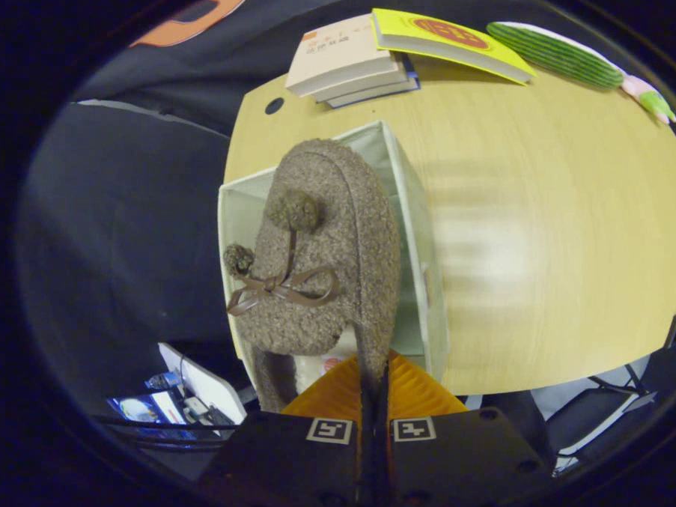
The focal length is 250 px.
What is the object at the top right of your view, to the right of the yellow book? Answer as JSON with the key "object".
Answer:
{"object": "long green and white striped plush item"}
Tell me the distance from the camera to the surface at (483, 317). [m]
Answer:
Its depth is about 0.275 metres.
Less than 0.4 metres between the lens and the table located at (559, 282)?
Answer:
yes
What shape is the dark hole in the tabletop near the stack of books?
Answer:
The hole looks round.
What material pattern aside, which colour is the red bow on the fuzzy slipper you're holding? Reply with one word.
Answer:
Brown
